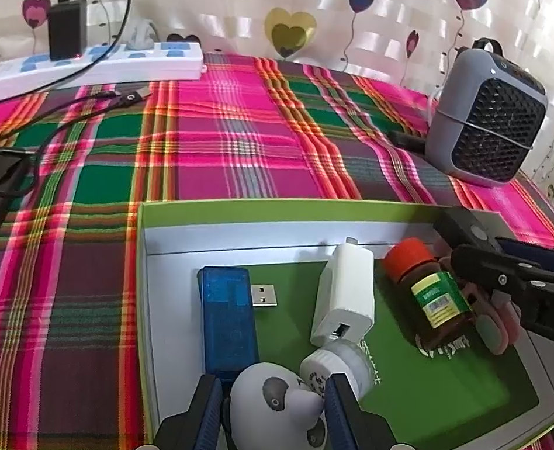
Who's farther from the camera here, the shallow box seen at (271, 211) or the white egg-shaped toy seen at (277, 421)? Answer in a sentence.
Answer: Between the shallow box seen at (271, 211) and the white egg-shaped toy seen at (277, 421), the more distant from the lens is the shallow box.
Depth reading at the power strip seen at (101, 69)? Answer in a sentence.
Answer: From the lens, the power strip seen at (101, 69) is about 32.0 centimetres away.
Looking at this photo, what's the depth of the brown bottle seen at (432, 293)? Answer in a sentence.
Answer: The picture puts the brown bottle seen at (432, 293) at a depth of 16.8 centimetres.
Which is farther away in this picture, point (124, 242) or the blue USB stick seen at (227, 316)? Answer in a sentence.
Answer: Of point (124, 242) and the blue USB stick seen at (227, 316), the one farther from the camera is point (124, 242).
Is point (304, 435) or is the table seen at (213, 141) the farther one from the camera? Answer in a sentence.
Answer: Looking at point (304, 435) and the table seen at (213, 141), the one further back is the table seen at (213, 141).
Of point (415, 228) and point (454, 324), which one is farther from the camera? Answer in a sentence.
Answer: Seen from the camera, of point (454, 324) and point (415, 228) the further one is point (415, 228).
